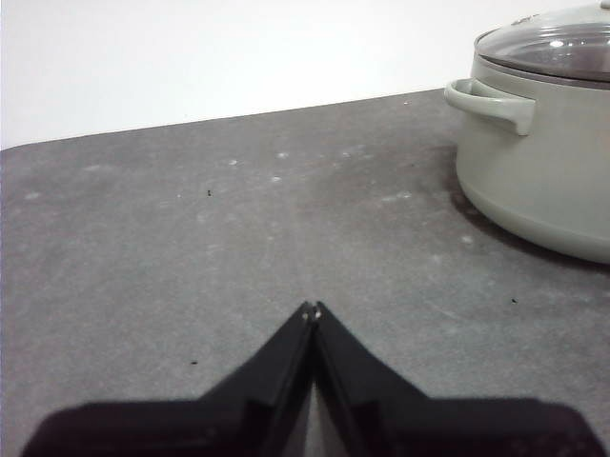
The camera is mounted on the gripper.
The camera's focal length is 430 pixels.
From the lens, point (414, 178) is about 46.6 centimetres away.
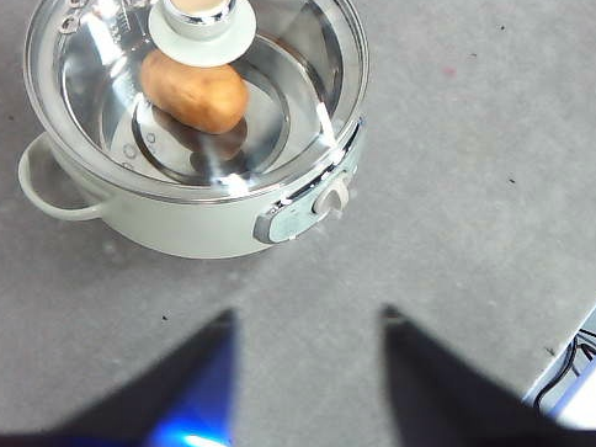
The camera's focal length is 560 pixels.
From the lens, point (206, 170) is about 45.9 centimetres away.
